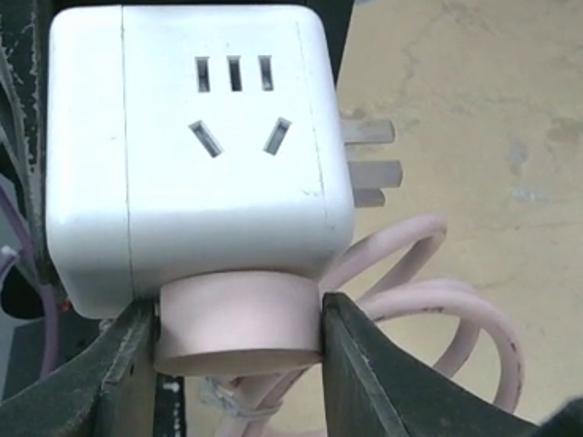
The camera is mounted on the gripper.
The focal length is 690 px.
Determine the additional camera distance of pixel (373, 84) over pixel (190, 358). approx. 47.5cm
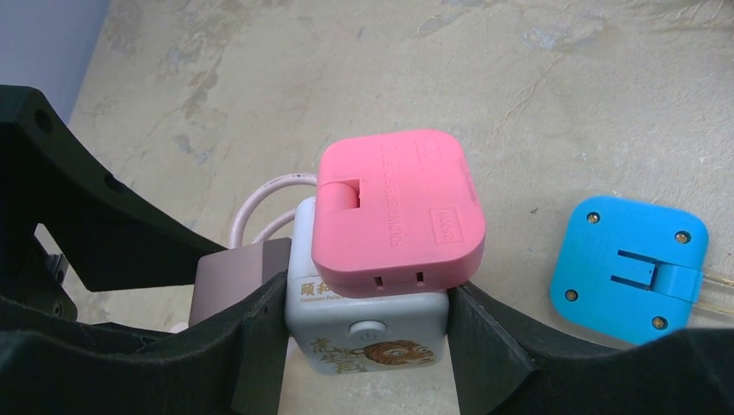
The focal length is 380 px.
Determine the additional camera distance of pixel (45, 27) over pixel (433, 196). approx. 38.7cm
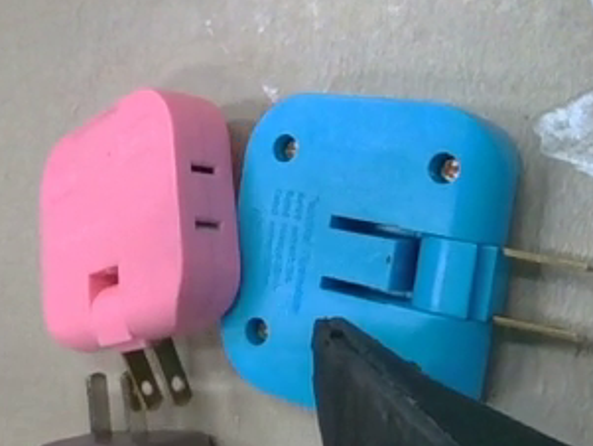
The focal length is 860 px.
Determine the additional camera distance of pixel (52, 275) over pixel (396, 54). approx. 2.9cm
